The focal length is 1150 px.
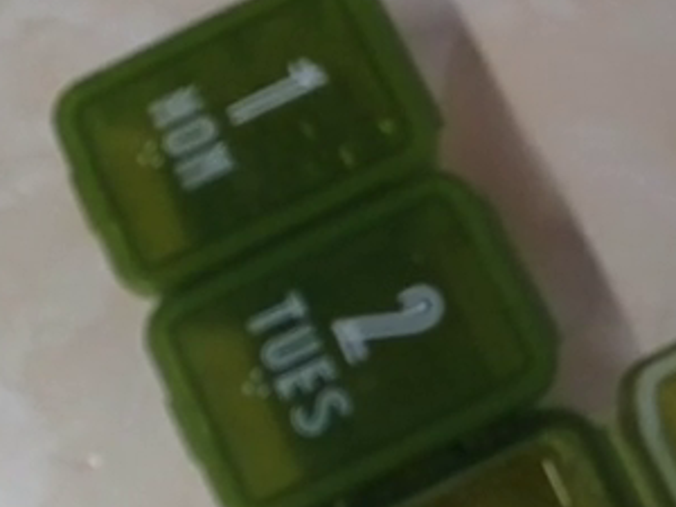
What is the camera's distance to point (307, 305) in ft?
0.406

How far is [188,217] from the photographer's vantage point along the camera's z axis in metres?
0.129

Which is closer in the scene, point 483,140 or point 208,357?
point 208,357

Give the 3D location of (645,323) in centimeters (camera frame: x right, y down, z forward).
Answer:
(4.0, 0.9, 14.5)

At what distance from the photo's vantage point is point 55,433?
150 mm

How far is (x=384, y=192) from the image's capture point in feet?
0.418

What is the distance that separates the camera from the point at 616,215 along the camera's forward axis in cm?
14.9

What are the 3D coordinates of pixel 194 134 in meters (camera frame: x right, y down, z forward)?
(-0.016, -0.014, 0.132)

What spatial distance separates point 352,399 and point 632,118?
0.060m

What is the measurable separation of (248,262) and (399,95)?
0.083ft

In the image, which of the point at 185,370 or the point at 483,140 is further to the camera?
the point at 483,140

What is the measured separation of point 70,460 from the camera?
0.487 ft

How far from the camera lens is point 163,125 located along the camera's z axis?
13.2 cm

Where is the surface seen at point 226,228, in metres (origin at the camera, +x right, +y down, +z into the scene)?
(-0.012, -0.003, 0.129)

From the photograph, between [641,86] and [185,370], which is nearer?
[185,370]

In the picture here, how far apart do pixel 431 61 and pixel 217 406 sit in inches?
2.41

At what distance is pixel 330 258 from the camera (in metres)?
0.125

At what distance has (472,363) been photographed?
120 mm

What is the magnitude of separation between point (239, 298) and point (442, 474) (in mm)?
29
